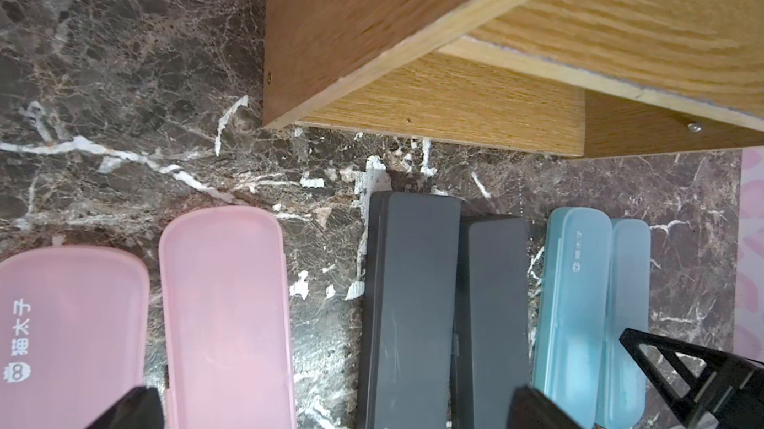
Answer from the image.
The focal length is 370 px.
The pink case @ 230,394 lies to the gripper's left.
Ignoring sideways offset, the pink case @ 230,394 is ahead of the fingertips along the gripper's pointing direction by 8.9 centimeters.
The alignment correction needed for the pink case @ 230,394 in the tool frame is 6.3 centimeters left and 11.6 centimeters down.
